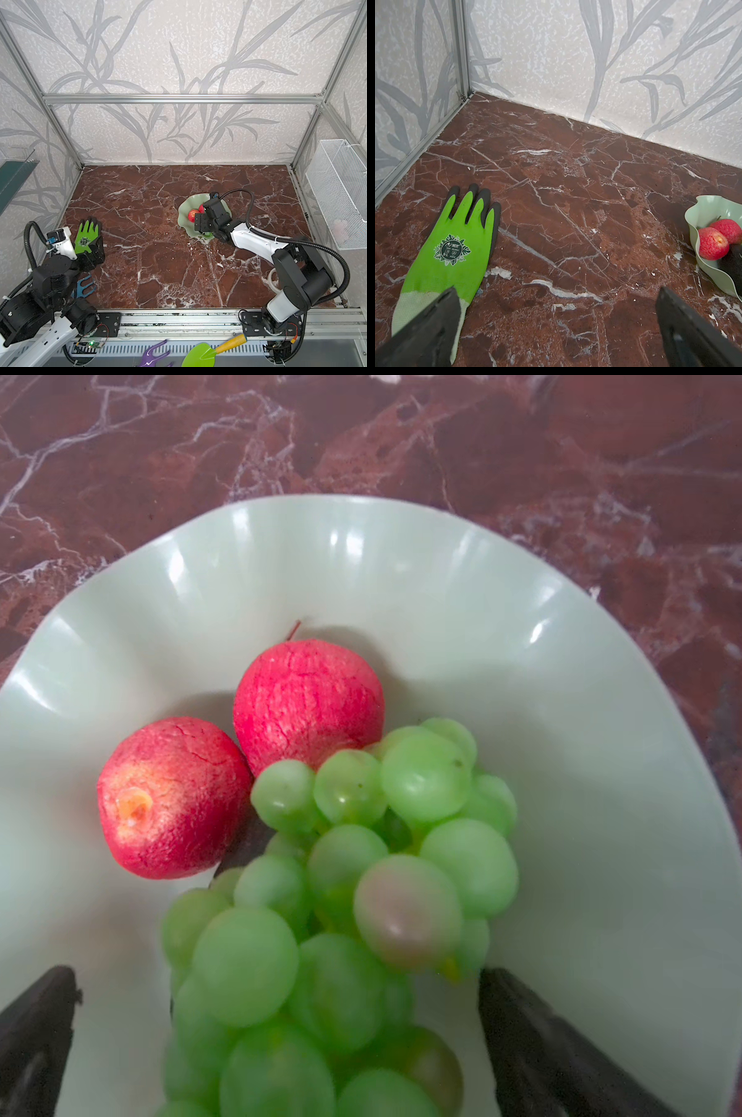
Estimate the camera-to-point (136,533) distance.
21.7 centimeters.
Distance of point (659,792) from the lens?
12.5 centimeters.
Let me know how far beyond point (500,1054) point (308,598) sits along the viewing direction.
6.3 centimeters.
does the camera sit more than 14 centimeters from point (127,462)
Yes.
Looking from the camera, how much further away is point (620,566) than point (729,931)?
9.4 centimeters.
